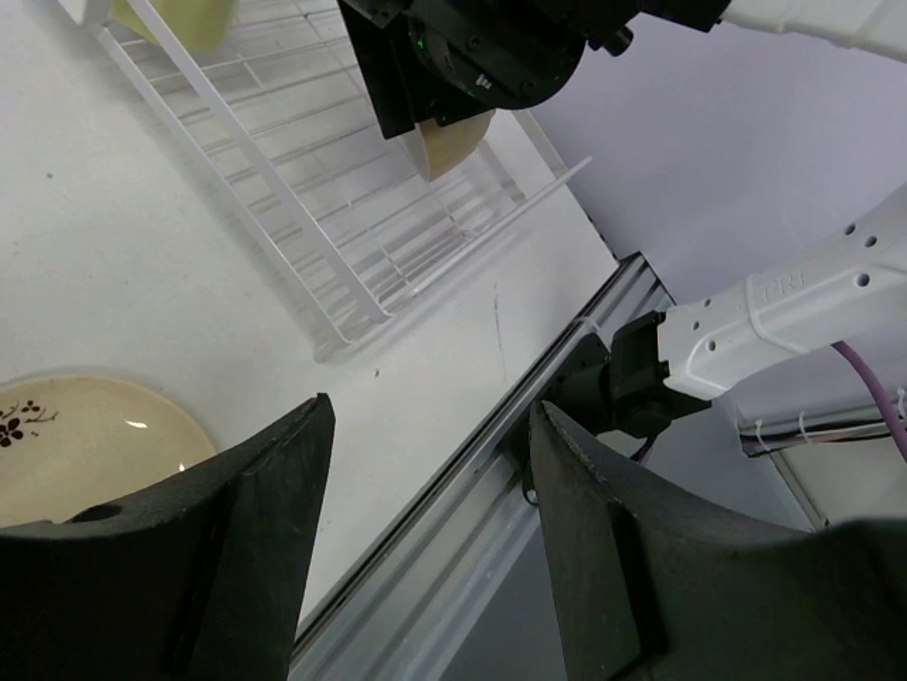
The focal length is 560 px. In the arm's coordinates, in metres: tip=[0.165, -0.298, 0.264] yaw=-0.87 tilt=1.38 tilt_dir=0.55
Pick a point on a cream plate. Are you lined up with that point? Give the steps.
Cream plate: pixel (87, 440)
Going straight down, the gripper lands at: (190, 513)
Gap right in the picture ~ -0.063 m
Gap up in the picture ~ 0.034 m
Picture right, in the arm's axes = (cos(yaw), sin(yaw)) = (cos(-0.87), sin(-0.87)) = (0.645, -0.764)
Picture up, in the arm's axes = (-sin(yaw), cos(yaw)) = (0.764, 0.645)
Move = gap right * picture right + gap up * picture up = -0.063 * (0.645, -0.764) + 0.034 * (0.764, 0.645) = (-0.015, 0.070) m
New position = tip + move = (0.165, -0.298) + (-0.015, 0.070) = (0.150, -0.228) m
Length of the move = sqrt((-0.015)**2 + 0.070**2) = 0.072 m
Lined up (within 0.02 m)? 0.072 >= 0.02, so no
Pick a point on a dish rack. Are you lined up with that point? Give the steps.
Dish rack: pixel (272, 114)
Going straight down, the gripper lands at: (190, 513)
Gap right in the picture ~ -0.003 m
Gap up in the picture ~ 0.318 m
Picture right, in the arm's axes = (cos(yaw), sin(yaw)) = (cos(-0.87), sin(-0.87)) = (0.645, -0.764)
Picture up, in the arm's axes = (-sin(yaw), cos(yaw)) = (0.764, 0.645)
Move = gap right * picture right + gap up * picture up = -0.003 * (0.645, -0.764) + 0.318 * (0.764, 0.645) = (0.241, 0.207) m
New position = tip + move = (0.165, -0.298) + (0.241, 0.207) = (0.406, -0.091) m
Length of the move = sqrt(0.241**2 + 0.207**2) = 0.318 m
Lined up (within 0.02 m)? 0.318 >= 0.02, so no
